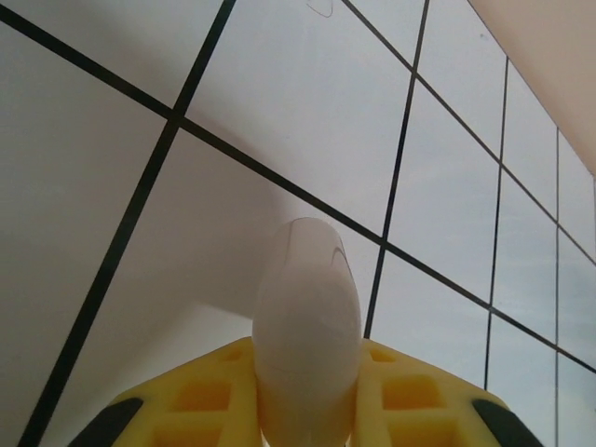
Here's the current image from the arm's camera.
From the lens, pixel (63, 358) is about 8.7 centimetres away.
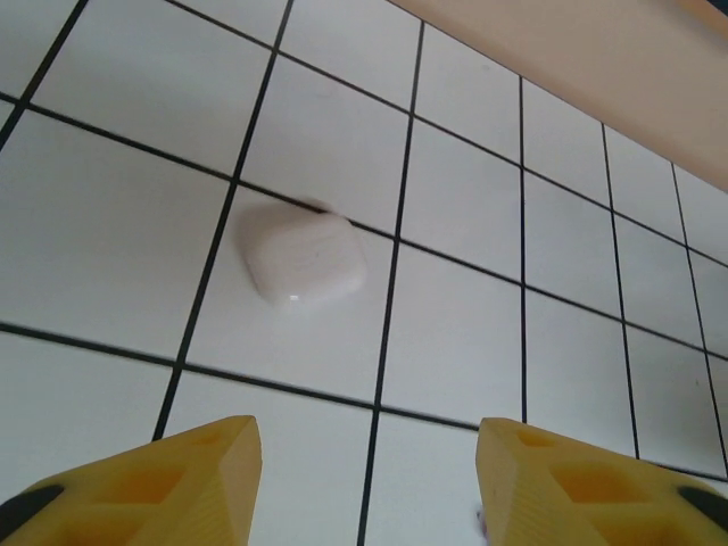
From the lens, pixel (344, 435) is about 22.2 centimetres away.
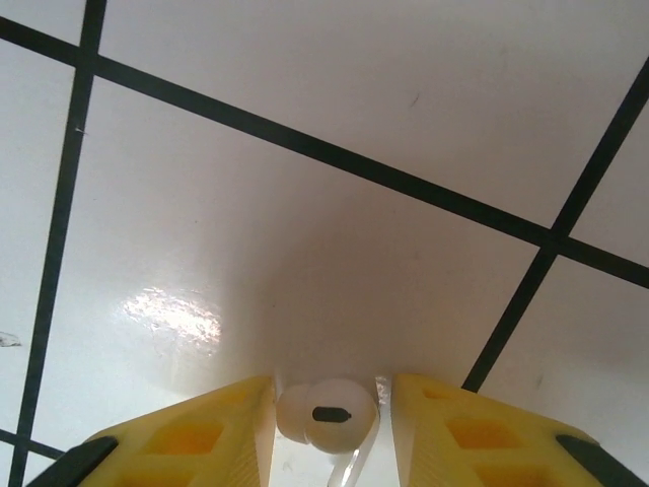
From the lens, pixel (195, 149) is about 8.1 centimetres away.
